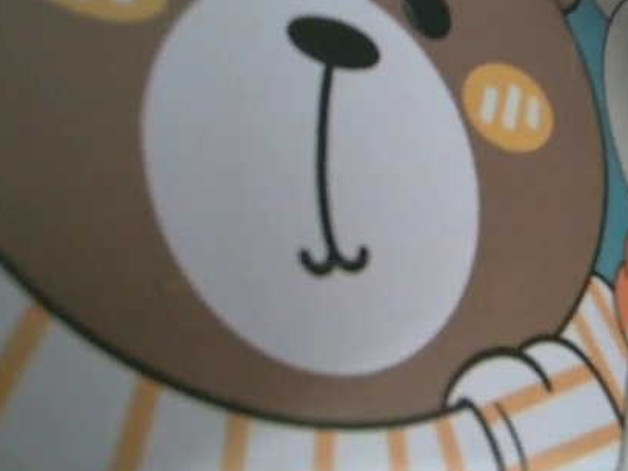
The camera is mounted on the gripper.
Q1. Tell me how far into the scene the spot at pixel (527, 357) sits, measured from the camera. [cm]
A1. 4

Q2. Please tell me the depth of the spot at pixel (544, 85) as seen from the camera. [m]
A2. 0.05

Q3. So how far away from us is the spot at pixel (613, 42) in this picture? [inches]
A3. 2

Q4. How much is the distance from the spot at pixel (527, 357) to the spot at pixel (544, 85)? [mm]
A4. 23

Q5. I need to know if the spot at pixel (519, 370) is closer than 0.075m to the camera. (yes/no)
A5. yes

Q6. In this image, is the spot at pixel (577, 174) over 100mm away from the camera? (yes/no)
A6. no

